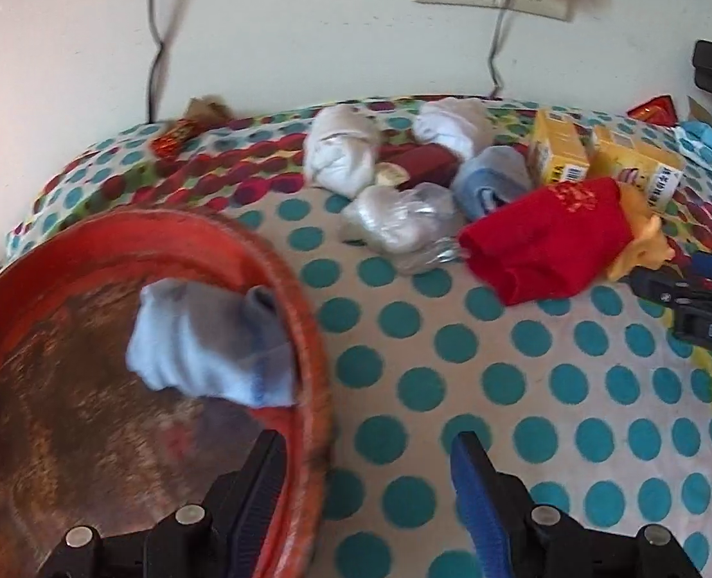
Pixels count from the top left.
The range from the camera to the dotted cloth at pixel (502, 390) is 18 centimeters.
The range from the camera to the point at (124, 136) is 36 centimeters.
Between the point at (92, 176) and the point at (337, 85), the one closer to the camera is the point at (92, 176).
From where the picture was taken, the point at (483, 161) is about 23 centimeters away.
The Euclidean distance from the point at (410, 16) to the dotted cloth at pixel (502, 390) measures 35 centimeters.
